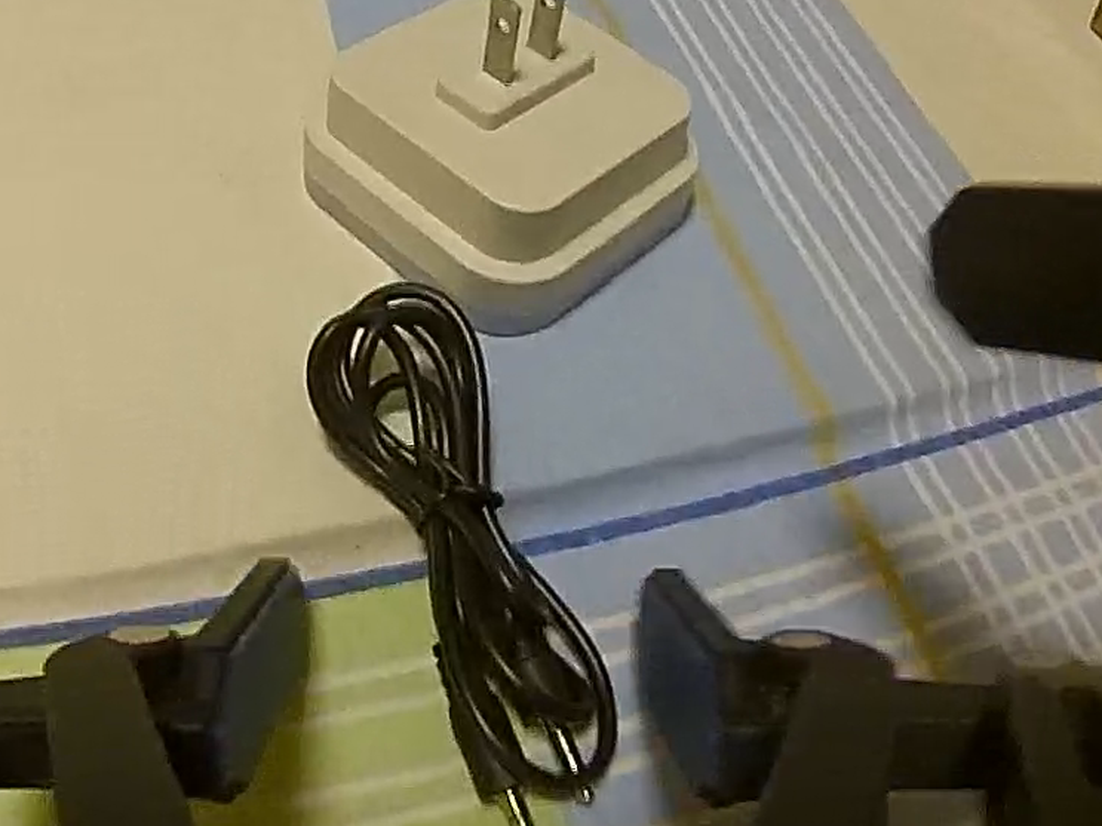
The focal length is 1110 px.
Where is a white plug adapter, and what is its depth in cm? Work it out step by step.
Position in the image: (509, 157)
Edges: (376, 36), (633, 260)
Size in pixels = √((633 − 376)² + (260 − 36)²) = 341 px
True size ≈ 6.4 cm
Depth = focal length × true size / size in pixels = 1110 × 6.4 / 341 = 20.8 cm
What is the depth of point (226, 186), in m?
0.216
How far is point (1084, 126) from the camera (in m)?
0.274
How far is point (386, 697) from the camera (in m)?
0.155
